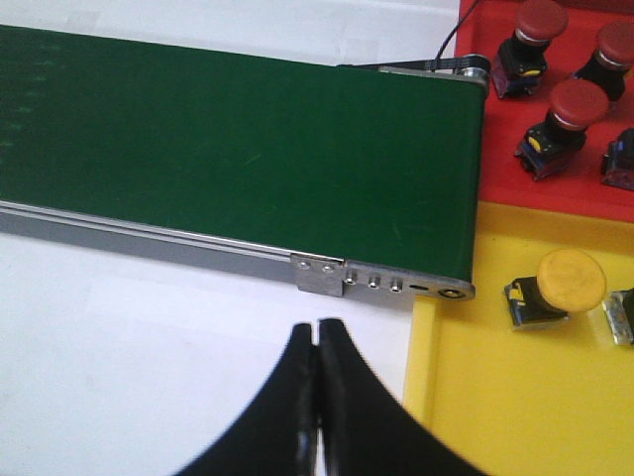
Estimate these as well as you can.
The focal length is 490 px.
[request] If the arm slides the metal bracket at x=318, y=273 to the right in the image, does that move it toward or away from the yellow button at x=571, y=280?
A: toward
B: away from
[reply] A
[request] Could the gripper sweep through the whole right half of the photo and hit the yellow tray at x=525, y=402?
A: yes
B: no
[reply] A
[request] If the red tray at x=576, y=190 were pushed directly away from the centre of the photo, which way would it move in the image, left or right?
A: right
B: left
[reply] A
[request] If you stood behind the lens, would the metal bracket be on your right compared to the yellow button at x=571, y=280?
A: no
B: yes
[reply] A
